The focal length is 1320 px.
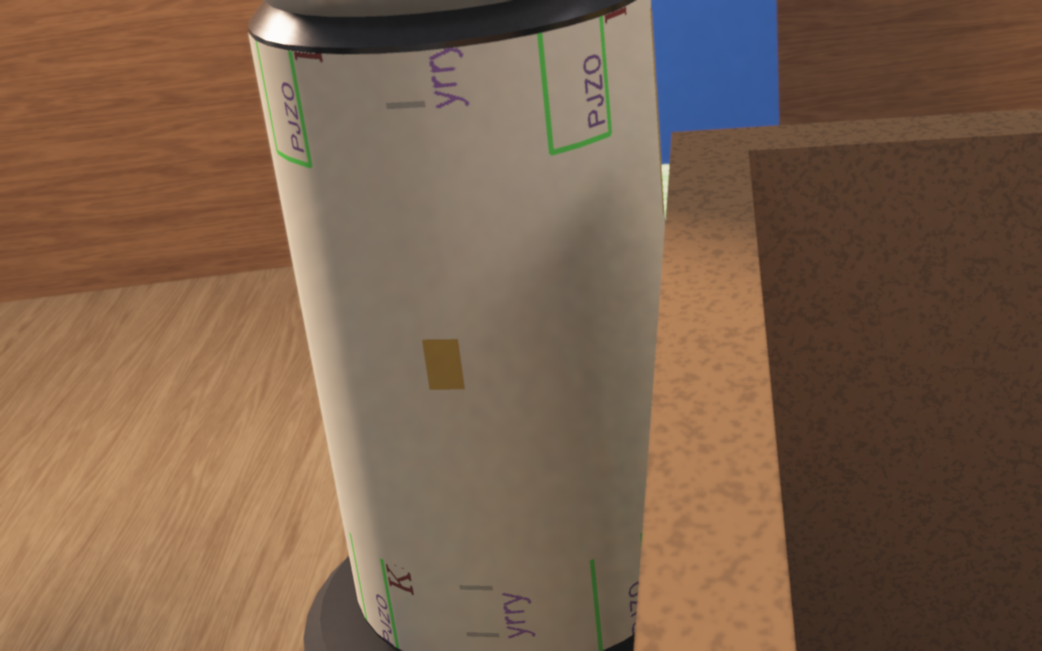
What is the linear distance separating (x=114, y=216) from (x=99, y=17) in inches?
15.59

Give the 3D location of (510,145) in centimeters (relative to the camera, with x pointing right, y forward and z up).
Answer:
(-0.2, 19.6, 2.7)

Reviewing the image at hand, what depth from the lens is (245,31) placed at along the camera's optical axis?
2.506 meters

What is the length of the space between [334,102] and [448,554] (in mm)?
80

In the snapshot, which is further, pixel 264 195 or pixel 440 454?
pixel 264 195

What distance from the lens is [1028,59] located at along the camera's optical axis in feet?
8.672

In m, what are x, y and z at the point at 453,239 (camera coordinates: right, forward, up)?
(-0.010, 0.201, 0.013)

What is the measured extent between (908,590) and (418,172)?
0.104m

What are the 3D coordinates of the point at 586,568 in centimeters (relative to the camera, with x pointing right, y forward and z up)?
(1.1, 23.0, -4.2)

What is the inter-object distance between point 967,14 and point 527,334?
102.94 inches

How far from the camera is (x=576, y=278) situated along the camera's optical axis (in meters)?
0.208

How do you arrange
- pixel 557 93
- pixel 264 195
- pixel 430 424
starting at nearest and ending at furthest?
1. pixel 557 93
2. pixel 430 424
3. pixel 264 195

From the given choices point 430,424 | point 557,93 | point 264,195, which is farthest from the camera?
point 264,195

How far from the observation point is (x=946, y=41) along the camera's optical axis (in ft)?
8.579

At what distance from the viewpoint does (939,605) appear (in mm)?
216

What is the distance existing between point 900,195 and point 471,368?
0.231 ft

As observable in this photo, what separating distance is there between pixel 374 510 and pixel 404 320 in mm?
41

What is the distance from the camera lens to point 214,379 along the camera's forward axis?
7.445 feet

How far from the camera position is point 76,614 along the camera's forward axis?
5.546ft

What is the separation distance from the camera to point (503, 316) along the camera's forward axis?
20.7 centimetres

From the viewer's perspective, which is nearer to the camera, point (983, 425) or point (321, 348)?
point (983, 425)

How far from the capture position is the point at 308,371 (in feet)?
7.412

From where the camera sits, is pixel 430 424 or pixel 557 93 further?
pixel 430 424
